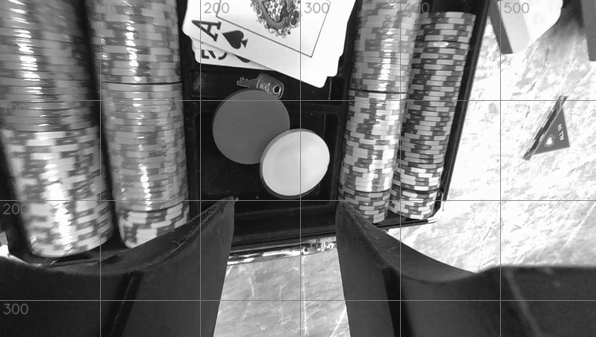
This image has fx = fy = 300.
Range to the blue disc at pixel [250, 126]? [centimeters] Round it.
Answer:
19
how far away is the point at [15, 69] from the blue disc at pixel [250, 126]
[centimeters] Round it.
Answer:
11
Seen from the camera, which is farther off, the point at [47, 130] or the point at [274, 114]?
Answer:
point at [274, 114]
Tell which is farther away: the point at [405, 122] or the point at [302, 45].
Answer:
point at [405, 122]
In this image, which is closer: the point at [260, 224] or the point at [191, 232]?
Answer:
point at [191, 232]
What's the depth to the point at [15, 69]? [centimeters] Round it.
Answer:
13
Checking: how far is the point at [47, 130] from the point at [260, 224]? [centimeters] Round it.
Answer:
13
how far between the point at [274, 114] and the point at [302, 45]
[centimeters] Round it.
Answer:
4
